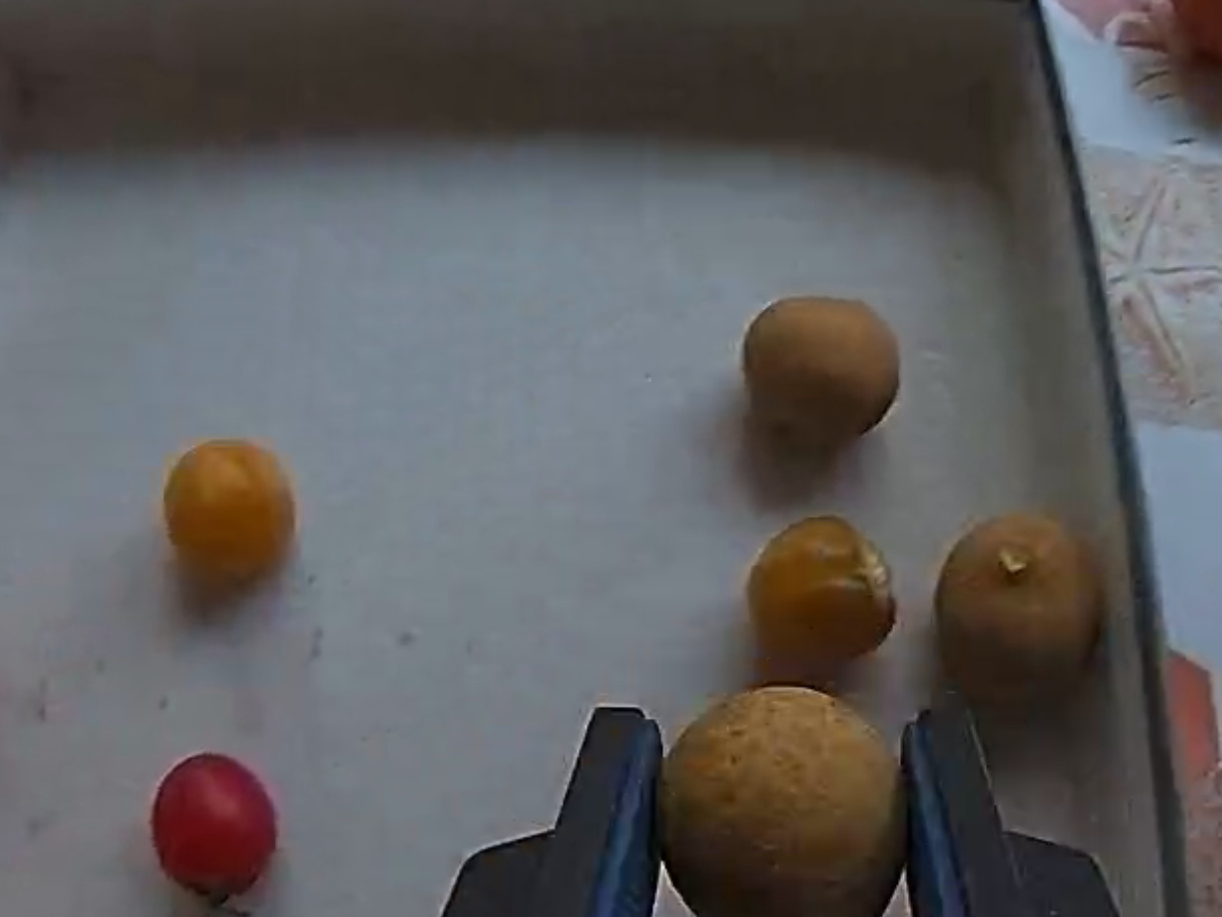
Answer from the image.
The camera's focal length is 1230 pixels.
1. Quick check: the yellow tomato wider than 4 centimetres? True or false?
false
2. Let me know the depth of the yellow tomato. I need it in cm. Roughly is fine. Say it as you would aloud.
eighteen centimetres
3. What's the distance to the tray from the camera position in cm? Roughly is fine. Say it as you would aloud.
twenty-one centimetres
4. What is the Euclidean distance between the tray seen at (54, 184) and the yellow tomato seen at (817, 598) in cm? Roughly is fine. Say it as you would aloud.
seventeen centimetres
